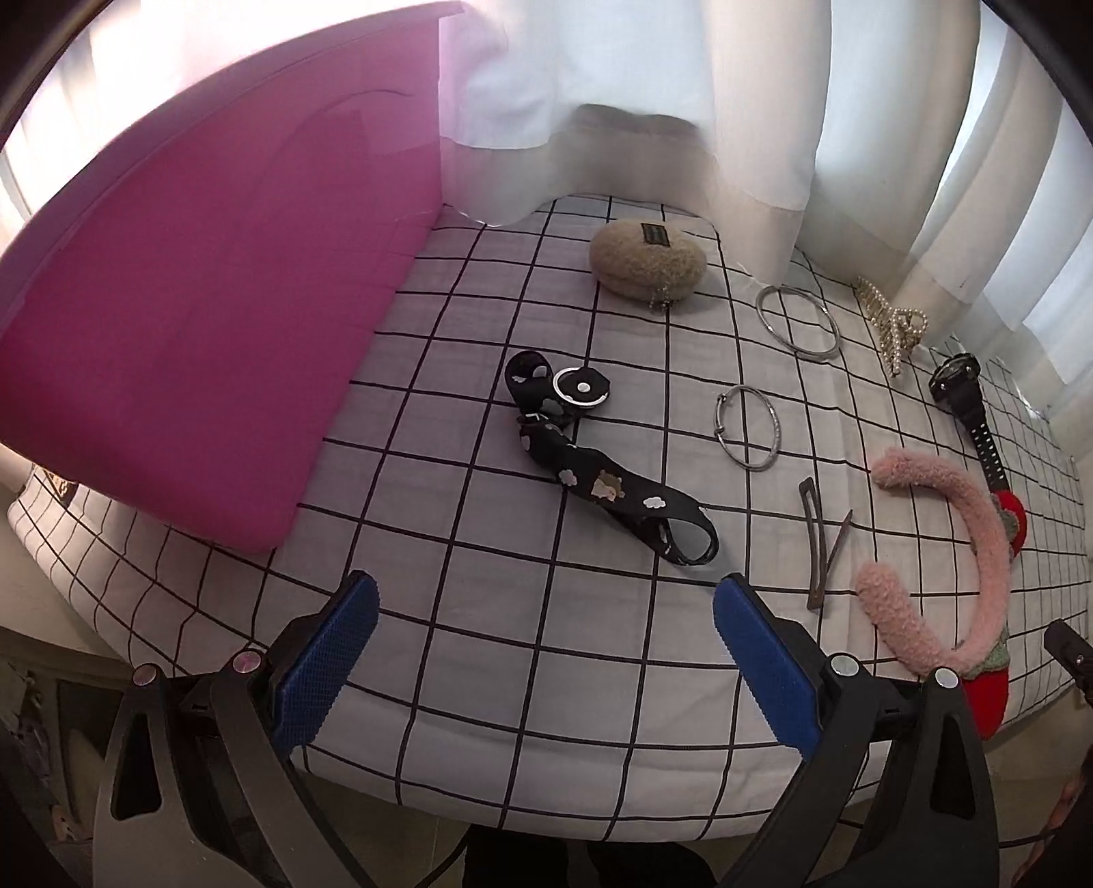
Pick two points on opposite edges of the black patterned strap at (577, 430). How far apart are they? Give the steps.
True size ≈ 13.2 cm
Opposite edges: (520, 353), (676, 563)
Size in the image = sqrt((676 - 520)^2 + (563 - 353)^2) = 262 px
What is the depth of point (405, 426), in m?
0.215
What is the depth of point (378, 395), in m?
0.223
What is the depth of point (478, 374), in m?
0.231
